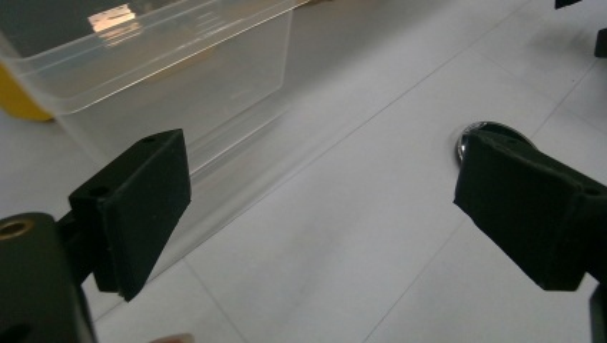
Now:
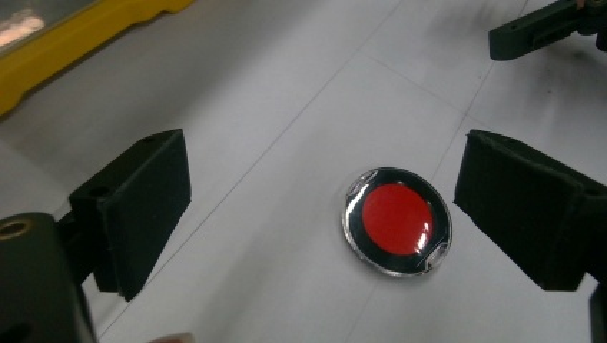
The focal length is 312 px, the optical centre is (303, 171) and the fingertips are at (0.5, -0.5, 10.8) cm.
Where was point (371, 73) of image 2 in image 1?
[479, 63]
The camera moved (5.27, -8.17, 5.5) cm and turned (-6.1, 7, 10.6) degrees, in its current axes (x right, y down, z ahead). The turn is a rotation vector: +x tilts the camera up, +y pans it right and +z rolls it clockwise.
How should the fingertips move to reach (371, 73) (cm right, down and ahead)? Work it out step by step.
Match in image 1: (479, 63)
Lens distortion: small
With the camera's turn undone = (479, 63) rotated by (6.1, -7, -10.6) degrees = (414, 4)
Shift in y = 4 − 73 = -69 px
Pixels from centre = 4 − 171 = -167 px
Depth = (focal length × move down − pixels from centre × move ahead) / shift = (312 × (-8.17) − (-167) × 5.5) / (-69) = (-2549.04 − (-918.5)) / (-69) = -1630.54 / (-69) = 23.6 cm
Right of the camera = (x − centre x) × depth / focal length = (371 − 303) × 23.6 / 312 = 5.1 cm
Down from the camera = (y − centre y) × depth / focal length = (73 − 171) × 23.6 / 312 = -7.4 cm
From the fingertips = (right, down, depth) − fingertips = (5.1, -7.4, 23.6) − (0.5, -0.5, 10.8) = (4.6, -6.9, 12.8) cm
Would the fingertips close on that exact spot? no
